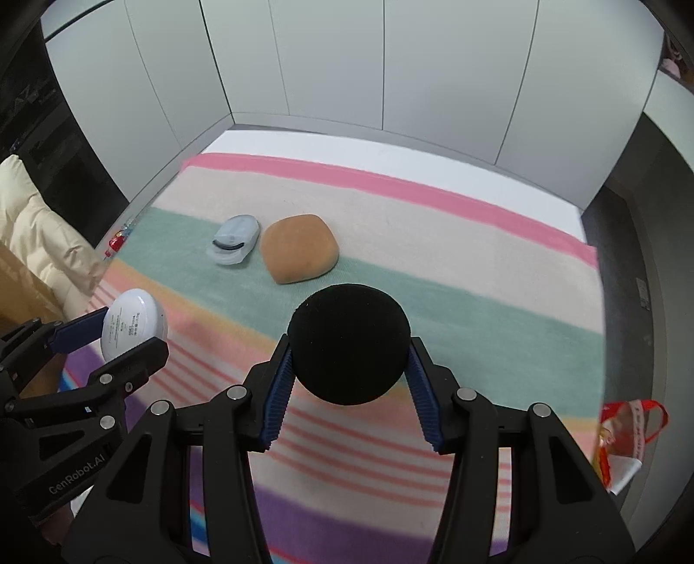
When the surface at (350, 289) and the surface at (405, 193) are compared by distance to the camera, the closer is the surface at (350, 289).
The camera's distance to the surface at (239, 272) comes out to 22.3 cm.
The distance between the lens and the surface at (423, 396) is 8.3 cm.
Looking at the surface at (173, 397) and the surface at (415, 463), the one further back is the surface at (173, 397).
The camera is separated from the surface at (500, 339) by 18.0 cm.
